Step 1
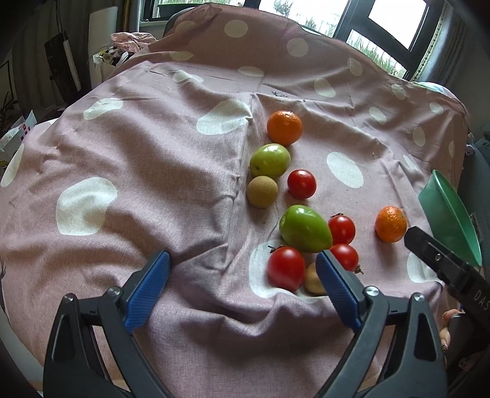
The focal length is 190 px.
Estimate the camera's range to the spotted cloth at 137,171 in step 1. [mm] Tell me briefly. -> Approximately 151 mm.
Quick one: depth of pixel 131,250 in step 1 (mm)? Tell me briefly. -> Its depth is about 110 mm.
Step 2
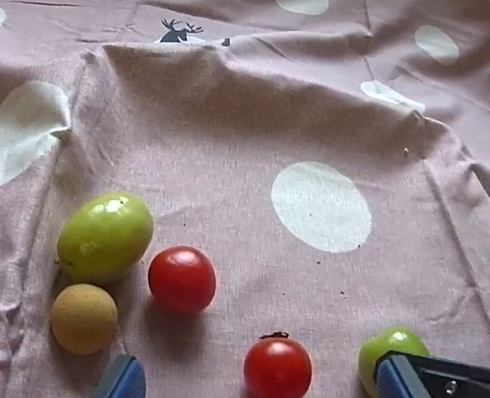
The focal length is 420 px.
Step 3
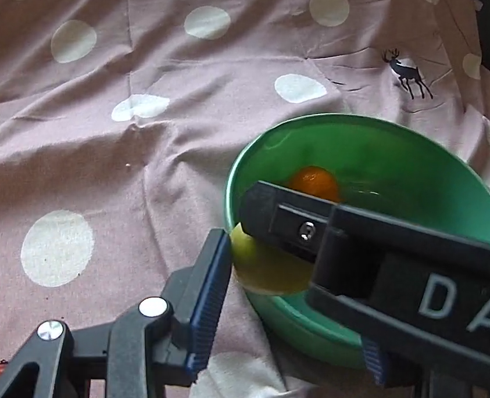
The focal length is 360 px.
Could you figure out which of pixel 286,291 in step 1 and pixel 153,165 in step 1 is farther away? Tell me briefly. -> It would be pixel 153,165 in step 1.
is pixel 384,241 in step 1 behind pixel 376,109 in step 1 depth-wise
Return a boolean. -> False
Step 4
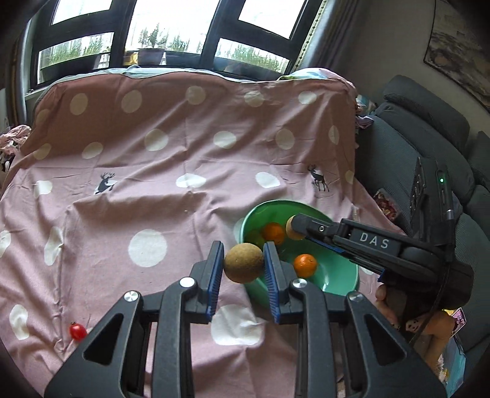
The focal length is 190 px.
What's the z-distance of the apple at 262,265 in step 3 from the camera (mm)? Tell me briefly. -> It's 122 mm away.
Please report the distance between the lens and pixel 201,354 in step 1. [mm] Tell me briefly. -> Depth: 78 mm.
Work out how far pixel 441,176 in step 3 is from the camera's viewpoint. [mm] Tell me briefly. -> 275 mm or so.
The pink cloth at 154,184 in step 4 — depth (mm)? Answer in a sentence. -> The camera is 359 mm from the pink cloth at 154,184 in step 4.
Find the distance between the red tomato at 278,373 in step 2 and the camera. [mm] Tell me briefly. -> 148 mm from the camera.
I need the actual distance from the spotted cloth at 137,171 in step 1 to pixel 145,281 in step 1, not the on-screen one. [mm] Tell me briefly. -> Roughly 111 mm in a straight line.
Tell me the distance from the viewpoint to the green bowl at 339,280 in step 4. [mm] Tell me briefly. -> That's 278 mm.
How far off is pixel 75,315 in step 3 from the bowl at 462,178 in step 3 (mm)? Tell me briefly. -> Estimated: 322 mm.
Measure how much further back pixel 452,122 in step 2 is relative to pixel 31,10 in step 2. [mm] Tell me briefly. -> Around 86 mm deeper.
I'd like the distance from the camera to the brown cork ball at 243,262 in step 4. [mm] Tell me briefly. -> About 112 mm from the camera.
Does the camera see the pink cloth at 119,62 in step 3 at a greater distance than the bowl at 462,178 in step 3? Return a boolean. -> True
